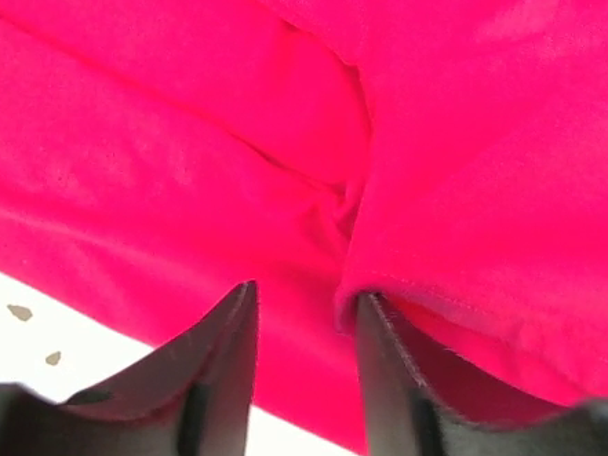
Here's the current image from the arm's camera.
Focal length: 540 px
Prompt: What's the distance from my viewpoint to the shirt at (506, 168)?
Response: Somewhere near 15.6cm.

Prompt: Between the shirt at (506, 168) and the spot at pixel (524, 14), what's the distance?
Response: I get 4.5cm.

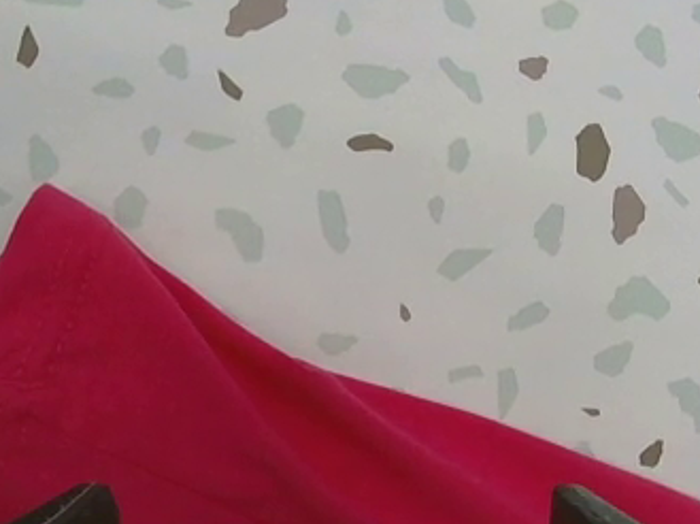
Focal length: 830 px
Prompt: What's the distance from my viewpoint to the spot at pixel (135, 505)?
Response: Somewhere near 20.7cm.

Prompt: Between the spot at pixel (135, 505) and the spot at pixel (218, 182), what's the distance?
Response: I get 9.5cm.

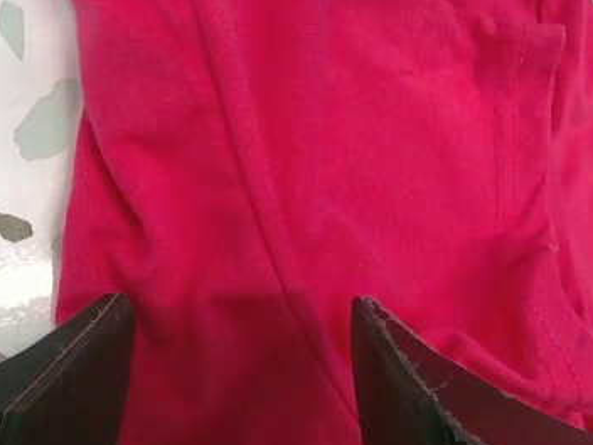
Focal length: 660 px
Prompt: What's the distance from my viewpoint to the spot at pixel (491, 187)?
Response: Somewhere near 22.5cm.

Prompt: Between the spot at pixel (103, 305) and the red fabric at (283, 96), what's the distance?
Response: I get 7.5cm.

